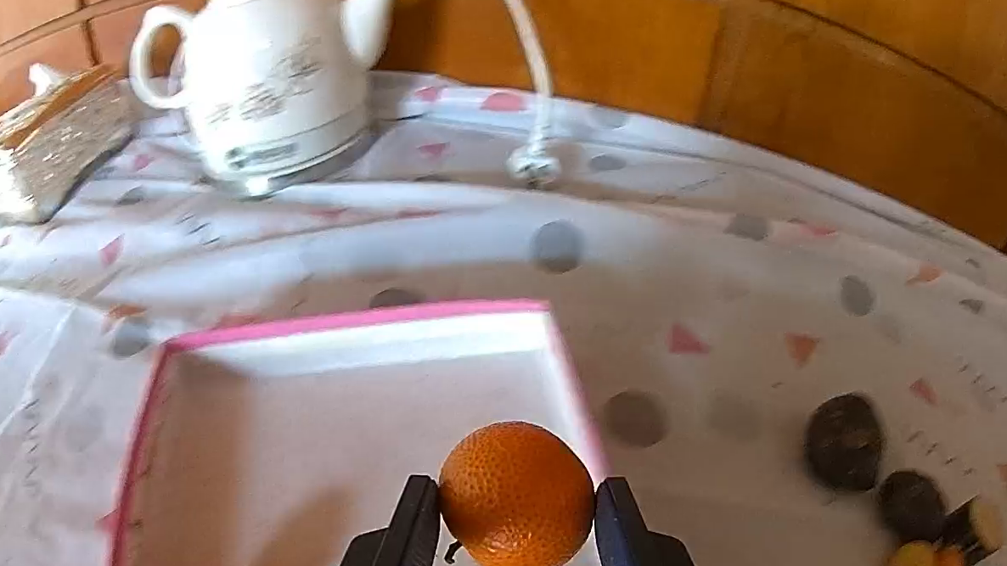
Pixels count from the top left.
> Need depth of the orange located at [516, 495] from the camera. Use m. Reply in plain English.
The distance from the camera to the orange located at [516, 495] is 0.107m.
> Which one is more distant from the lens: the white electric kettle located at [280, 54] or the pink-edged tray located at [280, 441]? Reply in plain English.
Between the pink-edged tray located at [280, 441] and the white electric kettle located at [280, 54], the one that lies farther from the camera is the white electric kettle.
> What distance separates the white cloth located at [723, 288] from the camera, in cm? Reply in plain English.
The distance from the camera to the white cloth located at [723, 288] is 30.9cm.
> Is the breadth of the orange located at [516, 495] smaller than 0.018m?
No.
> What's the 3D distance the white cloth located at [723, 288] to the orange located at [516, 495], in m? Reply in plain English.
distance from the white cloth located at [723, 288] to the orange located at [516, 495] is roughly 0.251m
